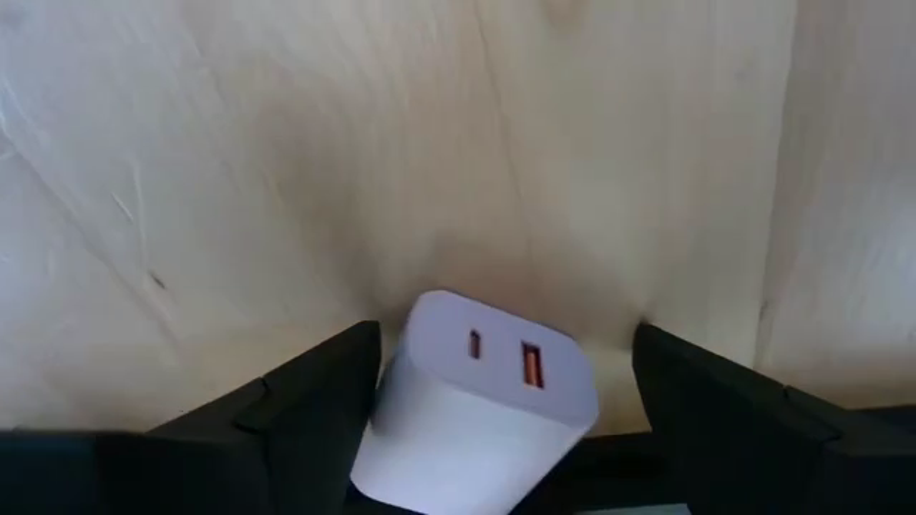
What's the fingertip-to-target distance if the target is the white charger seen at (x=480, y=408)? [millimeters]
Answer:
It measures 25 mm.
